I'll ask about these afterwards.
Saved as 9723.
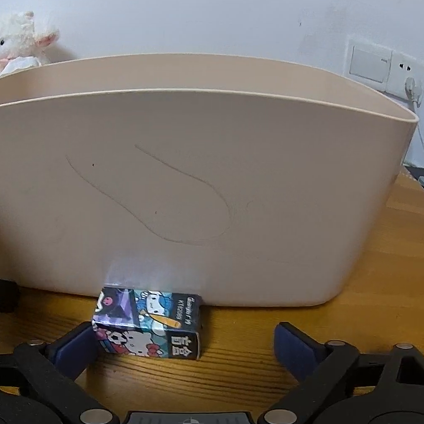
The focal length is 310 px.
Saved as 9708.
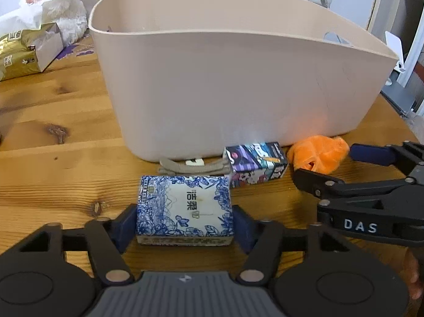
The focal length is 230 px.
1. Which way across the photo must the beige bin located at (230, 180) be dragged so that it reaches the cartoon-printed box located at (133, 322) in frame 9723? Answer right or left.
left
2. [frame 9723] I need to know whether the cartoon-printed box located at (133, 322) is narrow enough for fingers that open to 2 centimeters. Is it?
no
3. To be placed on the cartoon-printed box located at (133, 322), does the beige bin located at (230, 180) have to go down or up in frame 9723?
down
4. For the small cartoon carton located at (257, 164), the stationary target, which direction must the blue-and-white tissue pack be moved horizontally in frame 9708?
right
